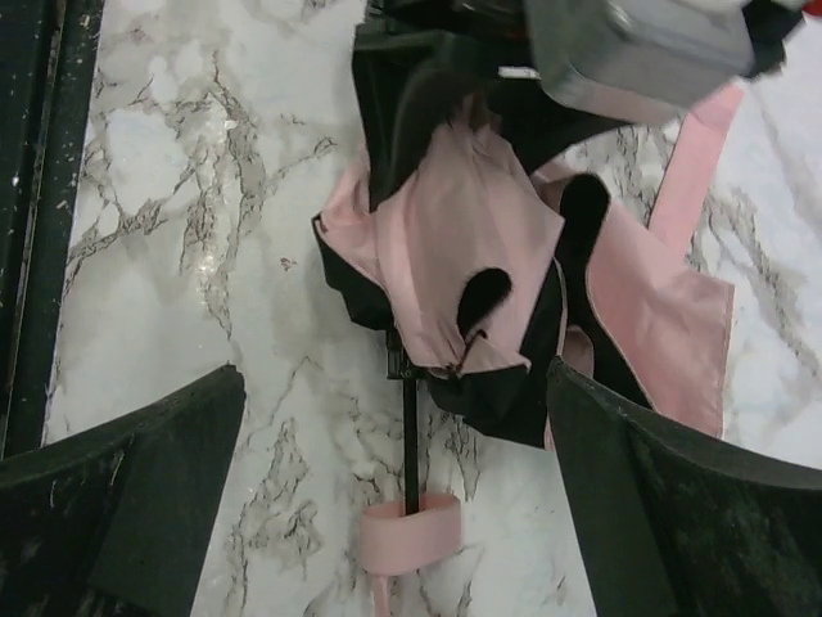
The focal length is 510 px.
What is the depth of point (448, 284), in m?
0.176
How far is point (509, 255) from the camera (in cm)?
17.7
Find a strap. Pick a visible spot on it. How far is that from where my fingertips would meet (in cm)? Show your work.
Where the fingertips would meet: at (394, 378), depth ≈ 14.9 cm
Strap: at (689, 174), depth ≈ 30.7 cm
Ahead = object depth − fingertip depth = 30.7 − 14.9 = 15.8 cm
Right of the fingertips ≈ 17.5 cm
Down from the fingertips ≈ -10.4 cm
Straight-line distance = √(ahead² + right² + down²) = √(15.8² + 17.5² + (-10.4)²) = 25.8 cm
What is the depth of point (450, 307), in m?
0.175
